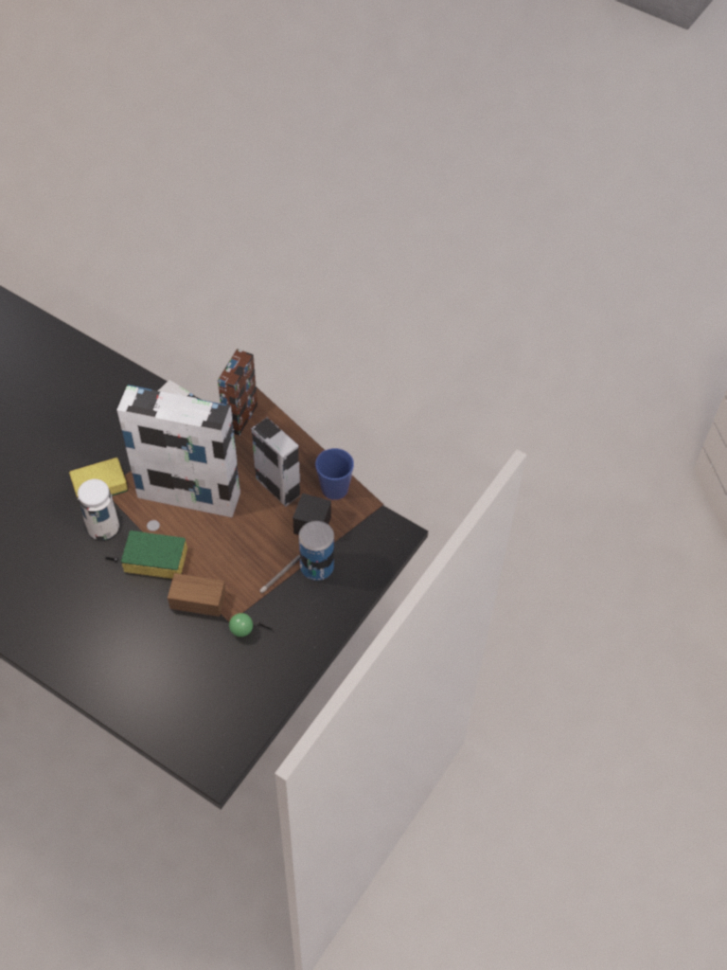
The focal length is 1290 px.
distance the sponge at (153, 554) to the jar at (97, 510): 0.14m
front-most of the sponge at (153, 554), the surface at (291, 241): The sponge at (153, 554)
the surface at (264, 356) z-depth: 4.00m
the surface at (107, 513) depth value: 2.51m
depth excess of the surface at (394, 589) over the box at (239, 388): 0.94m
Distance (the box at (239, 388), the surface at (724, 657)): 1.62m
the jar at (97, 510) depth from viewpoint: 2.48m
